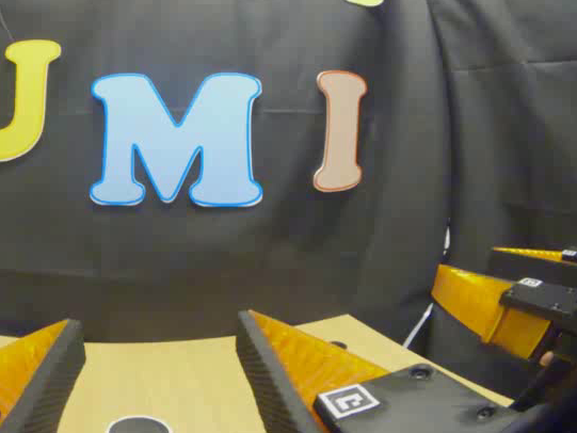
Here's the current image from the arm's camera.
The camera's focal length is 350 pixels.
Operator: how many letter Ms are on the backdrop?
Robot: Just one
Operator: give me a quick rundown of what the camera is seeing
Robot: A light wood table sits in front of a dark cloth backdrop with colourful cut-out letters on it. Gripper fingers with orange and black parts show along the bottom, and another similar orange and black device is at the right edge.
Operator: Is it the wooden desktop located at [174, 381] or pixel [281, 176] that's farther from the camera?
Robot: pixel [281, 176]
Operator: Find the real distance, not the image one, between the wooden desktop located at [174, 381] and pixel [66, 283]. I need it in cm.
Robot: 36.5
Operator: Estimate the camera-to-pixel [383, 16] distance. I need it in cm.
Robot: 88.3
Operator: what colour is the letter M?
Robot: The M is light blue with a brighter blue outline.
